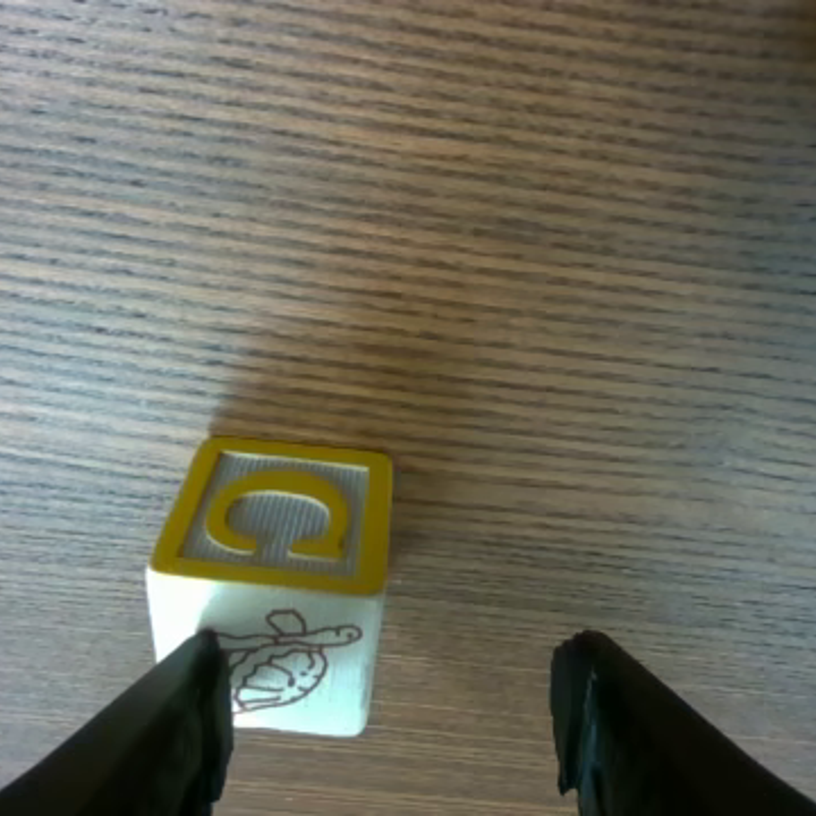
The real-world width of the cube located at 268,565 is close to 2.9cm.
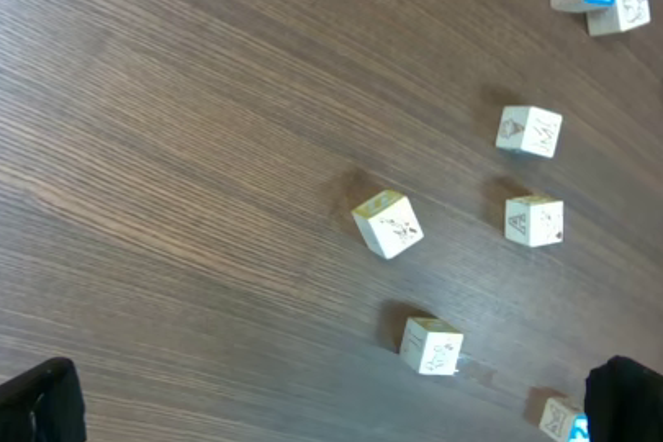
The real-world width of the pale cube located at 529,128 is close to 3.9cm.
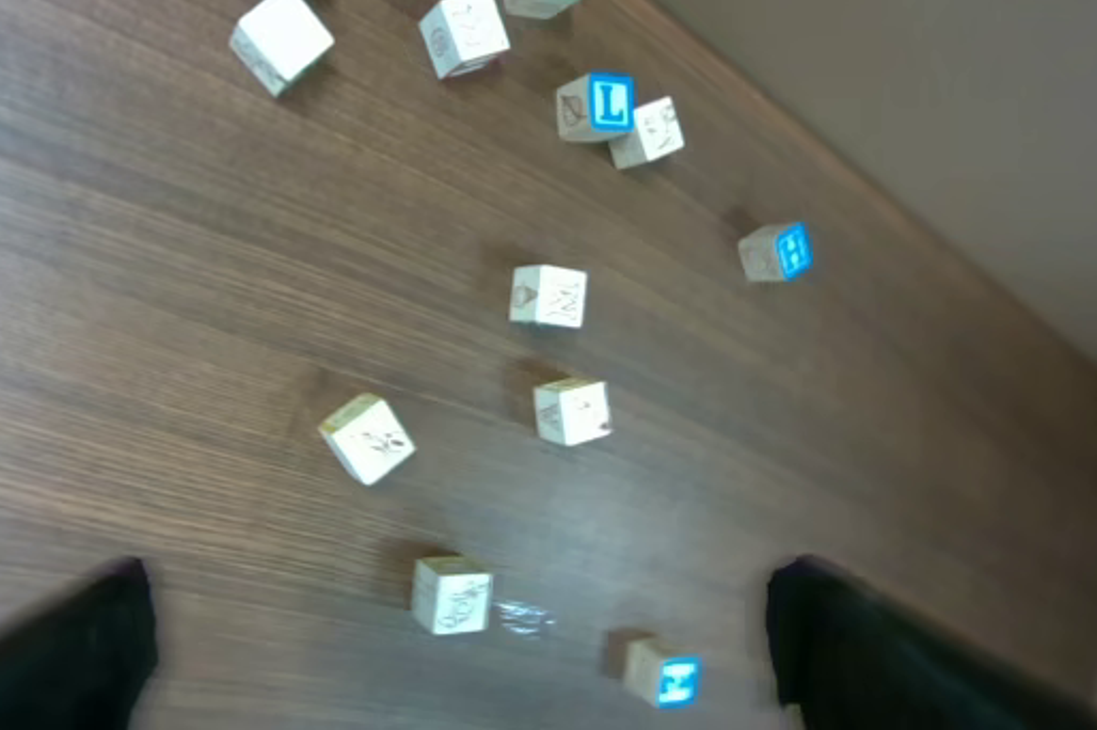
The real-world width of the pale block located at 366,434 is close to 3.1cm.
